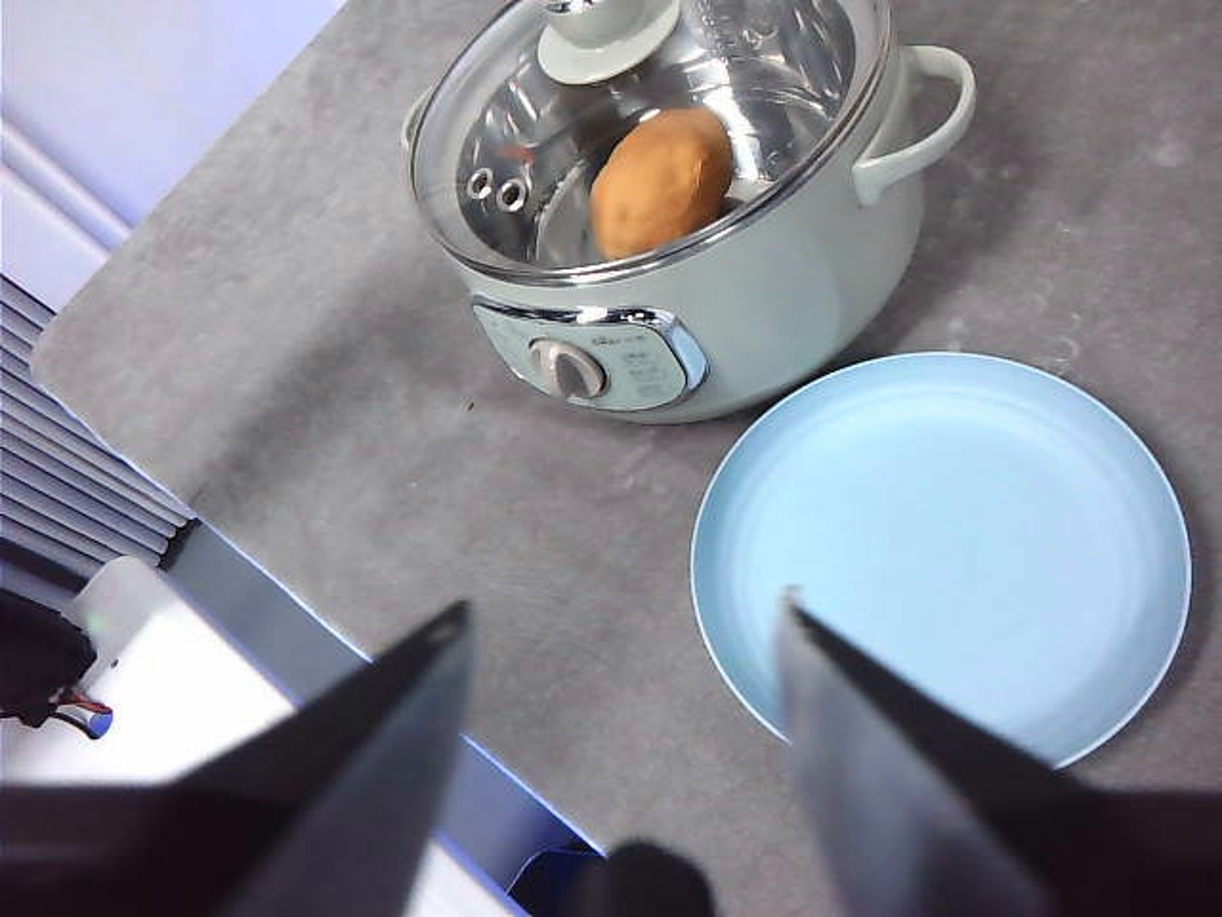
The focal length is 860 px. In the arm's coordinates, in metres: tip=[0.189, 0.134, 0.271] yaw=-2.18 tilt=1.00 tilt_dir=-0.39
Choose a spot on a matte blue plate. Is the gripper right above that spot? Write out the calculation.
Matte blue plate: pixel (955, 543)
Going straight down, the gripper lands at: (830, 881)
Error right in the picture ≈ 0.074 m
Error up in the picture ≈ 0.131 m
Picture right, in the arm's axes = (cos(yaw), sin(yaw)) = (cos(-2.18), sin(-2.18)) = (-0.572, -0.820)
Picture up, in the arm's axes = (-sin(yaw), cos(yaw)) = (0.820, -0.572)
Move = error right * picture right + error up * picture up = 0.074 * (-0.572, -0.820) + 0.131 * (0.820, -0.572) = (0.065, -0.136) m
New position = tip + move = (0.189, 0.134) + (0.065, -0.136) = (0.254, -0.002) m
Length of the move = sqrt(0.065^2 + (-0.136)^2) = 0.151 m
Lined up (within 0.02 m)? 0.151 >= 0.02, so no
